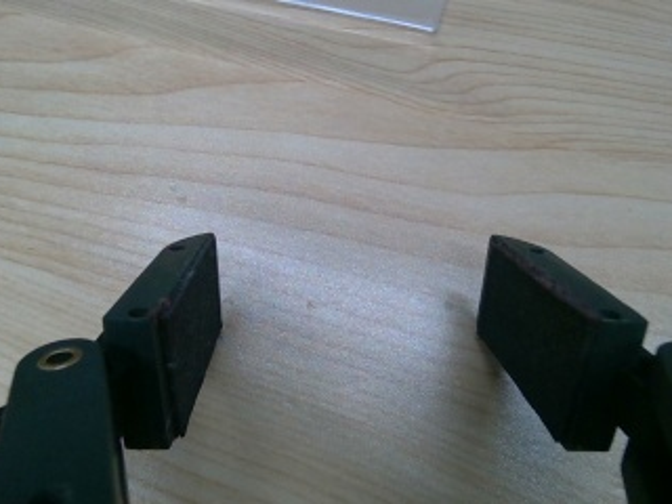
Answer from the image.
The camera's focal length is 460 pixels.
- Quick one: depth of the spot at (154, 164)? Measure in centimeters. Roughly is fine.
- about 14 cm
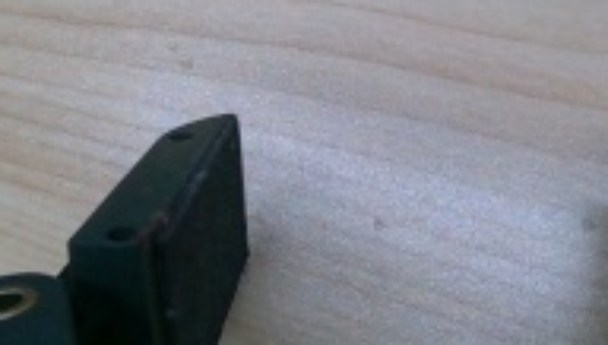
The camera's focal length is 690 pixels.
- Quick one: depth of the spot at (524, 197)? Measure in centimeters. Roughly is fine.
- about 12 cm
